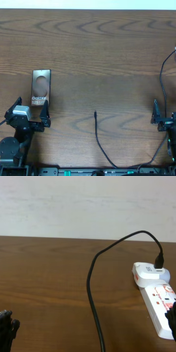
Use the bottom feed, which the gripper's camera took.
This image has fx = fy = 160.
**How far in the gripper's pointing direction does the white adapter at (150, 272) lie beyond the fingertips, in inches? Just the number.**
9.8

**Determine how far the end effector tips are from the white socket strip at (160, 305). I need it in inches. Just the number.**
9.7

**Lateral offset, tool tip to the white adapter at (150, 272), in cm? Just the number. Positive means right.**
14.6

